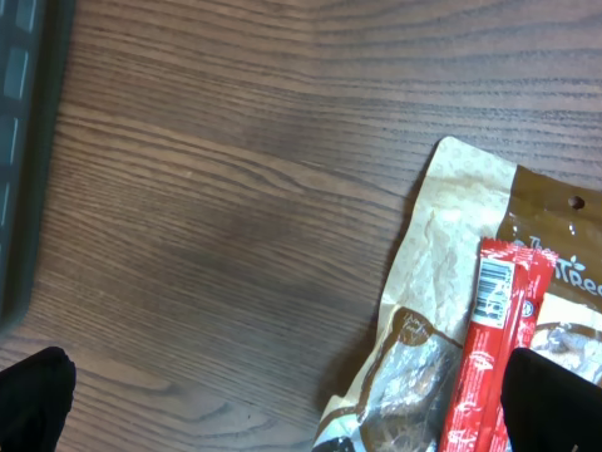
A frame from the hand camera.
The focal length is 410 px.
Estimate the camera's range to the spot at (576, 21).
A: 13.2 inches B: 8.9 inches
B
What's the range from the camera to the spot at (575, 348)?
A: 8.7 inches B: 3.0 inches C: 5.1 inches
A
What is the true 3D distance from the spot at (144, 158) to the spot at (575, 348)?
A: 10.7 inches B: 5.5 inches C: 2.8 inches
A
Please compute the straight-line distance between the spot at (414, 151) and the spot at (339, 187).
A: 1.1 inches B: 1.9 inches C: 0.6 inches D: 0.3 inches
B
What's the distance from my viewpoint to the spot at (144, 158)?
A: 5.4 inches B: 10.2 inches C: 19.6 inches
B
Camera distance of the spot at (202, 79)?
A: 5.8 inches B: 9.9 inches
B
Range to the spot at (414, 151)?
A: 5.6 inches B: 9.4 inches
B
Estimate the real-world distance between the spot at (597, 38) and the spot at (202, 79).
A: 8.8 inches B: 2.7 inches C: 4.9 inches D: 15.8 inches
A
